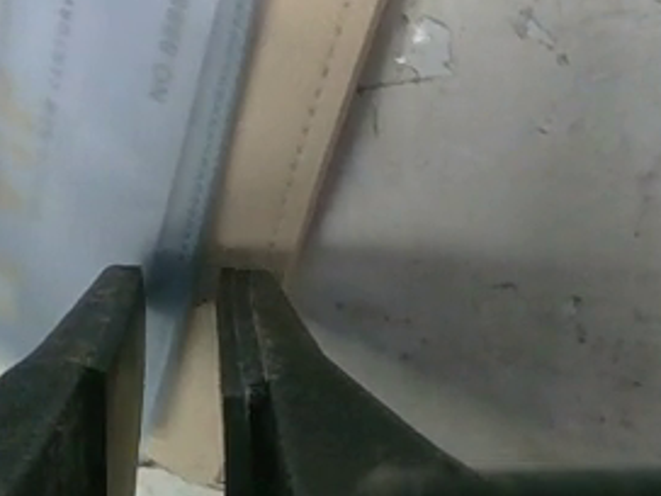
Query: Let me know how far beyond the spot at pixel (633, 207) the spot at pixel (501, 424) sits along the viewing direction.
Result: 0.02 m
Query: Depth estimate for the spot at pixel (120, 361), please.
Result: 0.11 m
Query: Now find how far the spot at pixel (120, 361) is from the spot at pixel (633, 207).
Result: 0.06 m
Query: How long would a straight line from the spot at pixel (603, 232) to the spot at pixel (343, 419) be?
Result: 0.05 m
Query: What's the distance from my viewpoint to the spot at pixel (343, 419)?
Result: 0.09 m
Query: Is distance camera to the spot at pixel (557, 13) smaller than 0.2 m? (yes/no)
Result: Yes
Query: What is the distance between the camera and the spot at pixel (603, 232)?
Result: 0.13 m
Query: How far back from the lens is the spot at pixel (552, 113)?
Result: 0.13 m
